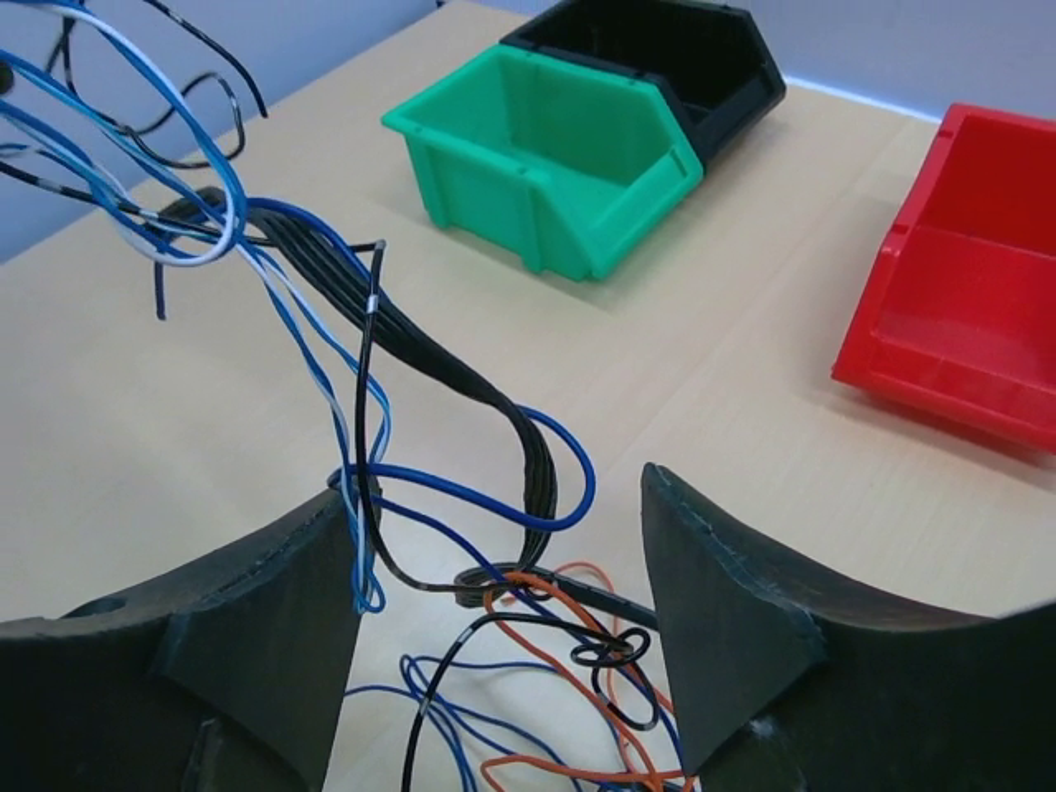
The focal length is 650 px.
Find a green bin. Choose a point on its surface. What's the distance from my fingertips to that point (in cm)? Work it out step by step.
Where the fingertips would meet: pixel (508, 485), depth ≈ 14.9 cm
Green bin: pixel (545, 155), depth ≈ 51.1 cm
Forward = object depth − fingertip depth = 51.1 − 14.9 = 36.2 cm
Right of the fingertips ≈ 1.6 cm
Down from the fingertips ≈ -21.1 cm
Total distance = √(forward² + right² + down²) = √(36.2² + 1.6² + (-21.1)²) = 41.9 cm
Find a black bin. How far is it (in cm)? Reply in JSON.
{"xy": [702, 53], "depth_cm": 50.0}
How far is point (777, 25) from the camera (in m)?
0.53
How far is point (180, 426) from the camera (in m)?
0.39
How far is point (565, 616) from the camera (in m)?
0.30
